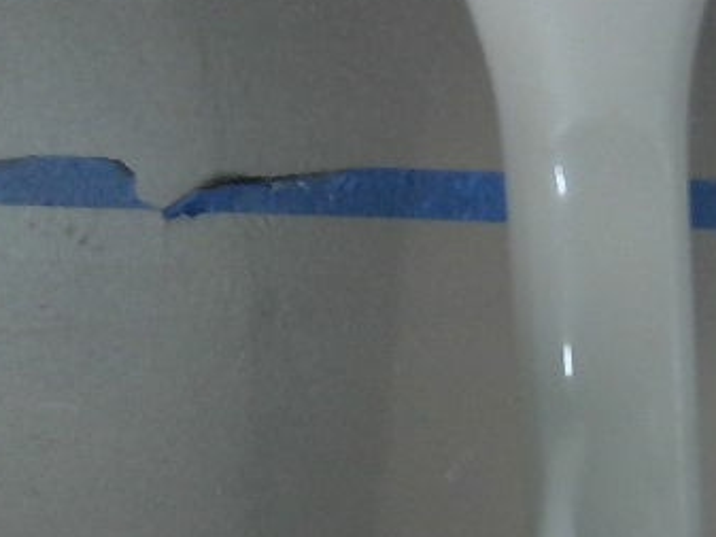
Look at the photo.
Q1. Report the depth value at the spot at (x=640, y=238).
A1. Roughly 4.4 inches.

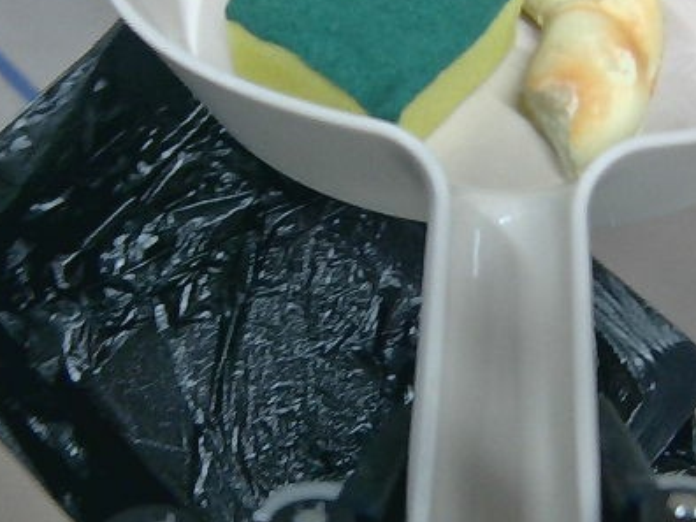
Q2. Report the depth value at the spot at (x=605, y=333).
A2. Roughly 12.6 inches.

